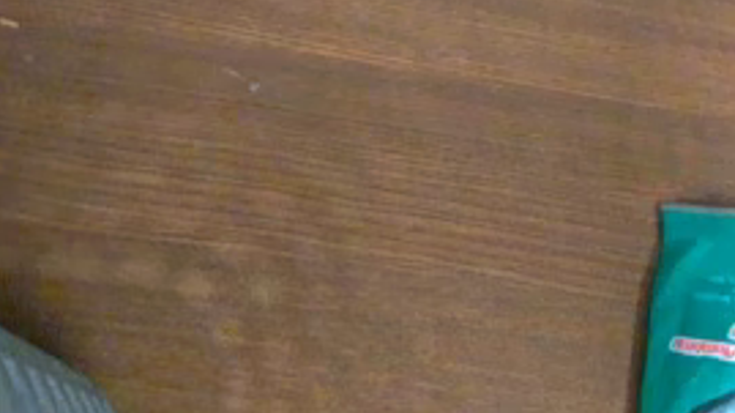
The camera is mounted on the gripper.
Depth to pixel (x=45, y=23), please.
[a] 47.9 cm
[b] 102.9 cm
Answer: a
Where along the depth axis is pixel (x=165, y=272), counting from the camera?
[a] 22.8 cm
[b] 44.7 cm
Answer: b
Is pixel (x=230, y=75) at less than 35 cm from the camera?
[a] Yes
[b] No
Answer: b
